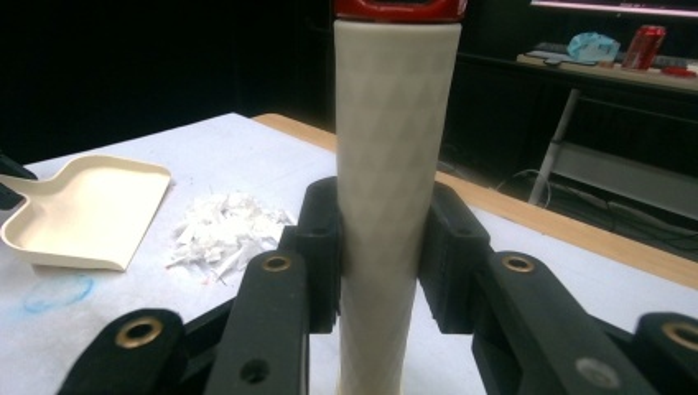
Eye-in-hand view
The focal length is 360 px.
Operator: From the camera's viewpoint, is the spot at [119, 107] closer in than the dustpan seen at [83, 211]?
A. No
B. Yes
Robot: A. No
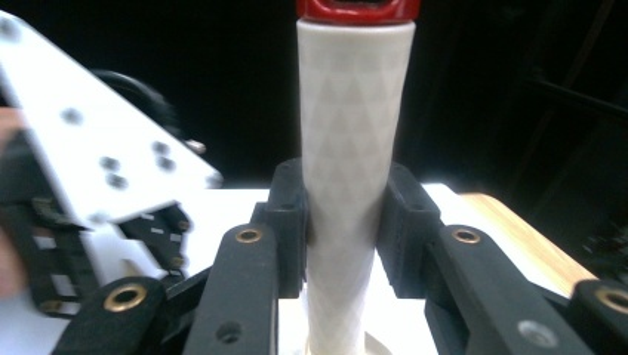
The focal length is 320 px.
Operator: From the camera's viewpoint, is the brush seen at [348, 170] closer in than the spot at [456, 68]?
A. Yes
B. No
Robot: A. Yes
